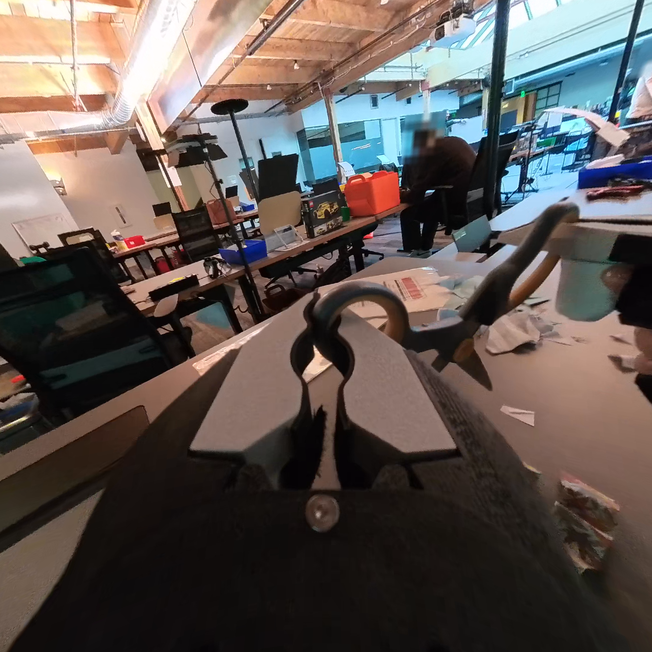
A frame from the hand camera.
<question>Please report how much more distance separates the camera from the spot at 170,272 than from the spot at 86,475. In cm, please.</question>
<answer>About 166.7 cm</answer>
<question>What depth would a depth sensor at the camera report for the spot at 197,19 in cm?</question>
<answer>About 325.4 cm</answer>
<question>please estimate depth for the spot at 604,328
In cm, please.</question>
<answer>About 35.7 cm</answer>
<question>Give me the range from the camera to the spot at 22,163. In cm, please.</question>
<answer>About 476.4 cm</answer>
<question>From the camera's point of view, is the spot at 99,283 more than 200 cm away? Yes or no?</question>
<answer>No</answer>
<question>Judging from the image, how far is the spot at 22,163 from the spot at 99,283 in cm?</question>
<answer>About 655.3 cm</answer>
<question>does the spot at 536,342 sit further than 20 cm away from the lens
Yes or no?</question>
<answer>Yes</answer>
